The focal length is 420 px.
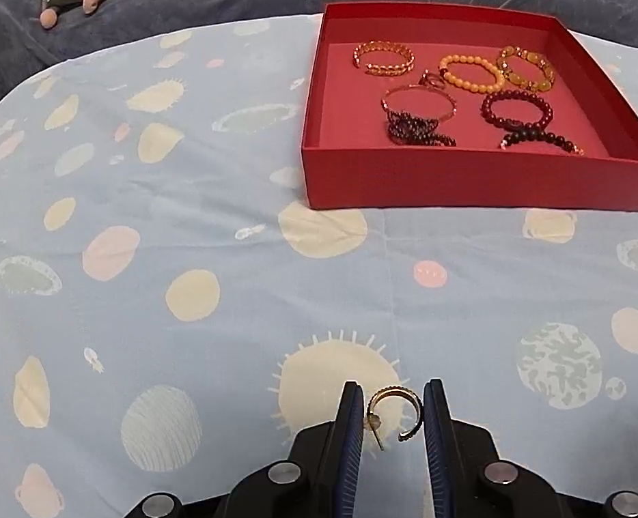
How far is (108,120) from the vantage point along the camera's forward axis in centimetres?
36.6

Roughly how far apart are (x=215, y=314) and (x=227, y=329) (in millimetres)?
12

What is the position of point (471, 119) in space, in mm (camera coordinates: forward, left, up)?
(310, -119, 115)

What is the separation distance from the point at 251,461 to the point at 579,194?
0.253m

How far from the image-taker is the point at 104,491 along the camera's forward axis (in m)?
0.179

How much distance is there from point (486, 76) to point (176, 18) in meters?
0.757

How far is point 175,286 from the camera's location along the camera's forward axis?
246 millimetres

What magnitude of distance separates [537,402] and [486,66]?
316 millimetres

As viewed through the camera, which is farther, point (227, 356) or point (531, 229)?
point (531, 229)

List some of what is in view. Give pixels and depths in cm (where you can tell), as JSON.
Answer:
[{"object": "gold hoop earring", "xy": [396, 411]}, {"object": "red tray", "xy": [480, 179], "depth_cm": 23.4}, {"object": "bracelets", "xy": [491, 87]}]

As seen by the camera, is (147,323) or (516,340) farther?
(147,323)

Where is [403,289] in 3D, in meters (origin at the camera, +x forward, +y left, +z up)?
(0.228, -0.046, -0.016)

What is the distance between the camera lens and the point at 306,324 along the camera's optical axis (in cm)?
22.2

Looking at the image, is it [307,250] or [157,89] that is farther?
[157,89]

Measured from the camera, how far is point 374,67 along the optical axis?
0.350 meters

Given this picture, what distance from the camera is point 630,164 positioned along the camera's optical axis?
0.206m

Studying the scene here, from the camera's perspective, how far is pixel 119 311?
9.44 inches

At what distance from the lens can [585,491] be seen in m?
0.150
